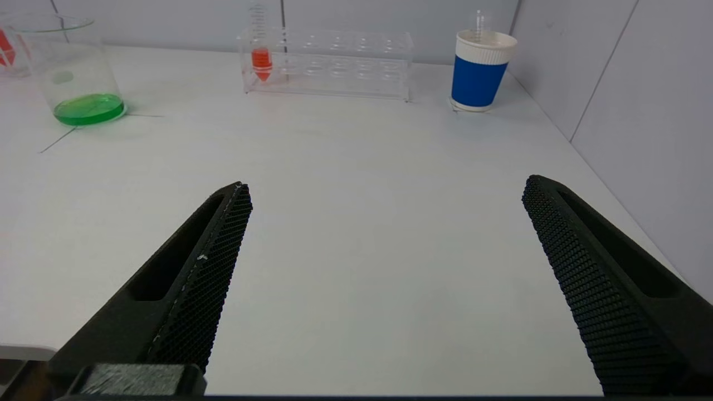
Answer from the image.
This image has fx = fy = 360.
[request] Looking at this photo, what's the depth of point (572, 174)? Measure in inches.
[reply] 15.5 in.
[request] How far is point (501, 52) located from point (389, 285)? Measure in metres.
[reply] My estimate is 0.340 m.
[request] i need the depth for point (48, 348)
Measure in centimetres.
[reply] Looks like 21.6 cm.
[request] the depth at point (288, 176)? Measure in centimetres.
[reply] 36.5 cm, roughly.
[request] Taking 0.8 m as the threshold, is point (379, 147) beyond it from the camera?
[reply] no
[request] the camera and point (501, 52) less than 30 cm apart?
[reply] no
